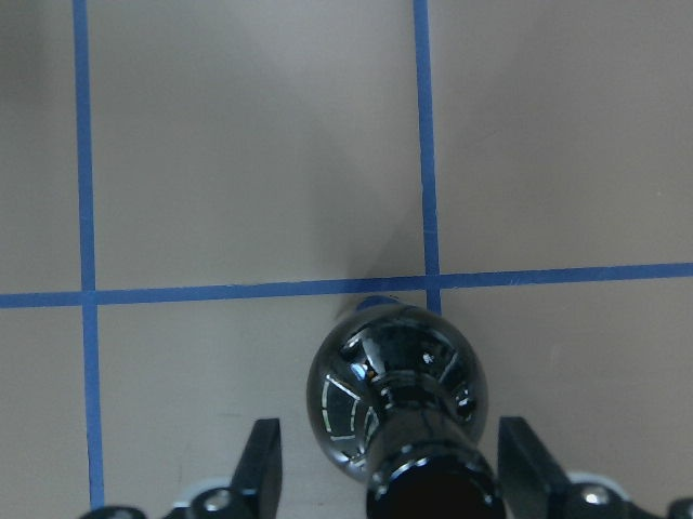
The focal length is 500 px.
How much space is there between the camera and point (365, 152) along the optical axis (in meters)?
0.353

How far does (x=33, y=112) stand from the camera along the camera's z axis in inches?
13.94

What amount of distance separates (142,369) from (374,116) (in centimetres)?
24.1

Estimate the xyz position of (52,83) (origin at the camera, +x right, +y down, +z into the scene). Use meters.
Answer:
(-0.212, -0.124, 0.354)

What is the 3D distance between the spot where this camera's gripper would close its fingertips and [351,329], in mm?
50

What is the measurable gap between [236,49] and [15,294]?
9.20 inches

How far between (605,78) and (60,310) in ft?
1.373

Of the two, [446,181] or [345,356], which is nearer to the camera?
[345,356]

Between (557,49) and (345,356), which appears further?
(557,49)

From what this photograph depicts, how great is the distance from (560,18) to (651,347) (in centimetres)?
24.1

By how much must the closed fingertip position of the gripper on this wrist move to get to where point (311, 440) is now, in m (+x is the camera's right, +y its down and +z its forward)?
(-0.040, 0.069, 0.190)

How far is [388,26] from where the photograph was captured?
0.354 m

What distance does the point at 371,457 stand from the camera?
11.6 cm

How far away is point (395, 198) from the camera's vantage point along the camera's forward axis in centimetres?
35.2

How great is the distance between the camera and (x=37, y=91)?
1.162 feet

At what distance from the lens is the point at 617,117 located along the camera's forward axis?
35.2 cm

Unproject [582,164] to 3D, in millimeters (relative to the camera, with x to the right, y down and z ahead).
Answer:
(162, -66, 352)

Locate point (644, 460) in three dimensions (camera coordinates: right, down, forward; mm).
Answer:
(206, 142, 349)

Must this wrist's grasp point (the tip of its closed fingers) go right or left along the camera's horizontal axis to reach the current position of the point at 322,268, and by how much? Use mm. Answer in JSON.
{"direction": "left", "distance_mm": 32}

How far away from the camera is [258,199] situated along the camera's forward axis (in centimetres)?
35.3

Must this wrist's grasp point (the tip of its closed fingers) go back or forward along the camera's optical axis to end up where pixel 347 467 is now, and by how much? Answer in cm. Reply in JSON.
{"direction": "forward", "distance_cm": 3.0}

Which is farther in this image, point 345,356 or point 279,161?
point 279,161

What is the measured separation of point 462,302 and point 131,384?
9.43 inches

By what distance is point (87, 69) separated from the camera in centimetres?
35.4

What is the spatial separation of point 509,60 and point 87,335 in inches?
14.00
